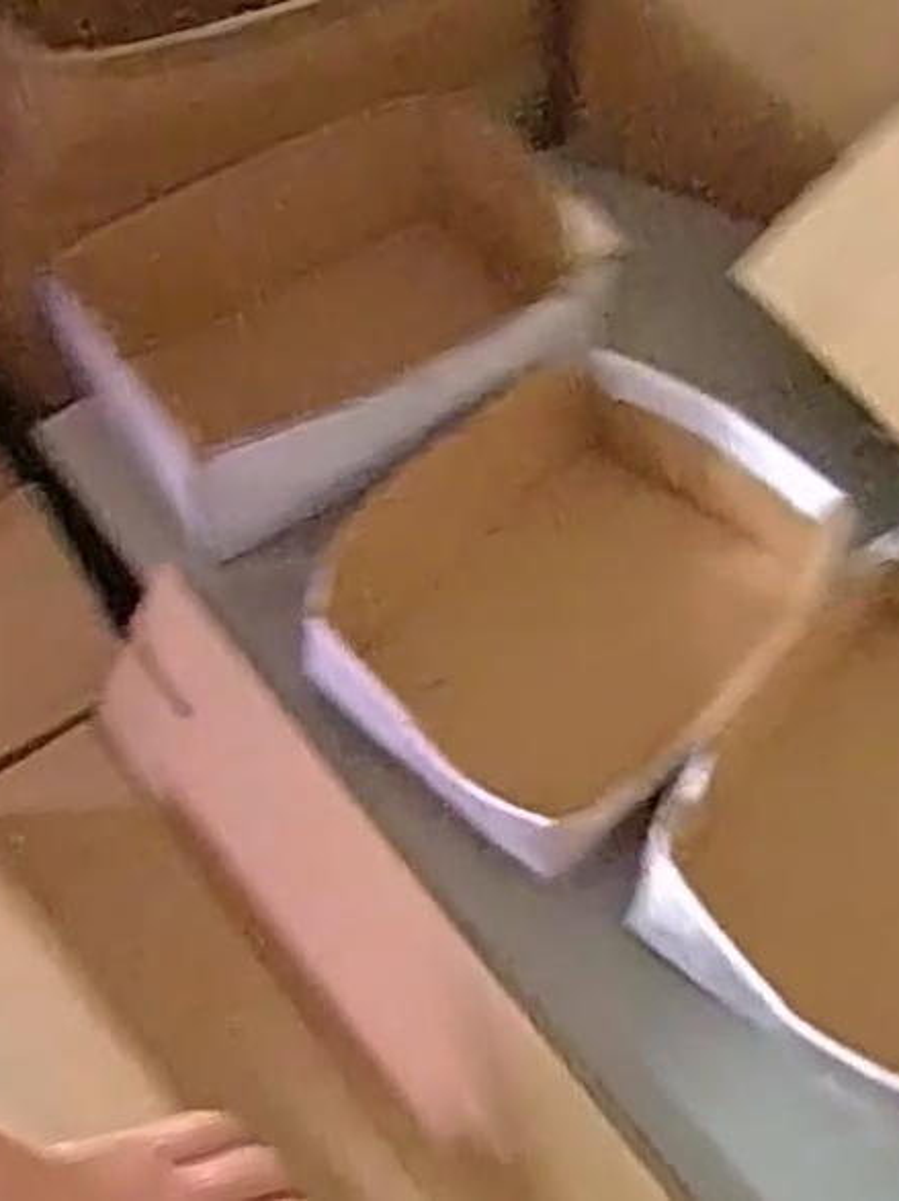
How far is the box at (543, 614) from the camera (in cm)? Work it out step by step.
Endpoints: (722, 403), (404, 767)
Actual size ≈ 23.6 cm
Size in pixels = √((722 − 404)² + (767 − 403)²) = 483 px
Focal length ≈ 1370 px
Depth = focal length × actual size ÷ size in pixels = 1370 × 23.6 ÷ 483 = 66.9 cm
